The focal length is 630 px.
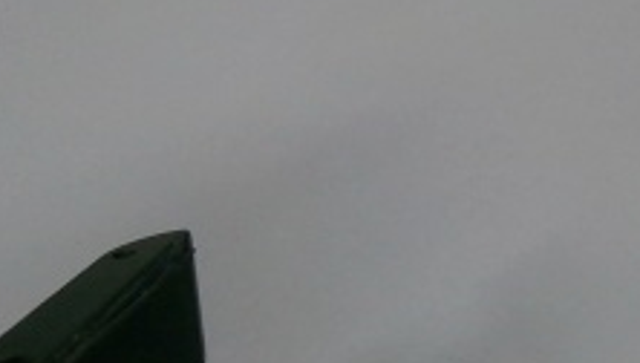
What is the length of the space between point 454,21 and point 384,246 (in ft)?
0.330

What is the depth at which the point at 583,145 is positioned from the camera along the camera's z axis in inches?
7.14

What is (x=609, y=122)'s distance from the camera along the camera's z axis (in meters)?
0.187

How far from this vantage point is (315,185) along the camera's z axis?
0.177 m

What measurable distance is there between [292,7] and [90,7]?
6.9 cm

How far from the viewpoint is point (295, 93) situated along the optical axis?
0.661 ft

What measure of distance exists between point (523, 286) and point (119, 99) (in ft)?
0.436

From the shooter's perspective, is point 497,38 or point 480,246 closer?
point 480,246

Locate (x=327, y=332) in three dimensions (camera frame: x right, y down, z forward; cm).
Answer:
(0.2, 3.6, 14.7)

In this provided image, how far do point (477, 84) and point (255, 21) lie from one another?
0.081 m

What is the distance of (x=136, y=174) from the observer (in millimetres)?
183

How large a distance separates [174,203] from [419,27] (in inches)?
4.16

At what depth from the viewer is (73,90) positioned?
0.206 m

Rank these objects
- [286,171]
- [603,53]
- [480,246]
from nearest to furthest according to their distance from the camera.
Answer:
1. [480,246]
2. [286,171]
3. [603,53]

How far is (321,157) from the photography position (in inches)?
7.23

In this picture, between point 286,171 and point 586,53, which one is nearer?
point 286,171

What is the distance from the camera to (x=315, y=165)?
0.181 m

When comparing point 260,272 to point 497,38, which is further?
point 497,38

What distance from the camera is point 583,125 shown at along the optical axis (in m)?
0.187

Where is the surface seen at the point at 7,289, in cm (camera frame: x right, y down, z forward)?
(-7.4, 2.6, 16.1)

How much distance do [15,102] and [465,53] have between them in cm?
14.1

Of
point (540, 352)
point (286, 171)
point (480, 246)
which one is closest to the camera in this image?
point (540, 352)

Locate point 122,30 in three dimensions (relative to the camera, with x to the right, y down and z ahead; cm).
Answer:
(-6.5, -5.0, 22.5)
